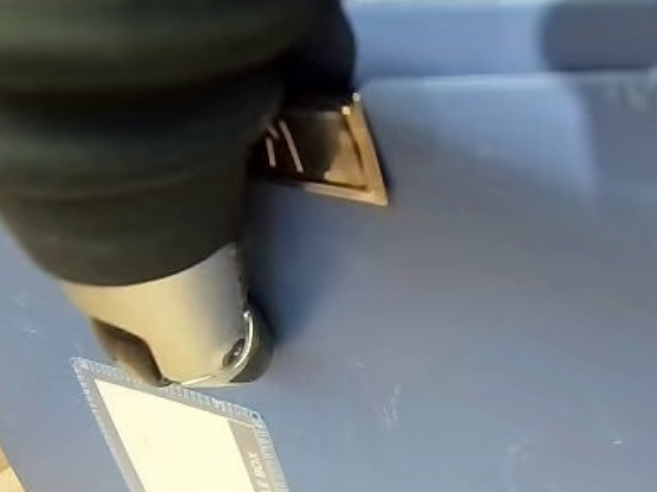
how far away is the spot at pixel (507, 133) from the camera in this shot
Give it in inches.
Looks like 2.9 in.
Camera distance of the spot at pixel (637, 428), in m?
About 0.085 m from the camera.
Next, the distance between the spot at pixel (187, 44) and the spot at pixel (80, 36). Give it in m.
About 0.012 m apart.
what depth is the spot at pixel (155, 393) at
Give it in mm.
I'd estimate 144 mm.
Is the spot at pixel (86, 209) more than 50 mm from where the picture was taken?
yes
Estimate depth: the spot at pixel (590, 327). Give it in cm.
It's roughly 8.1 cm from the lens.
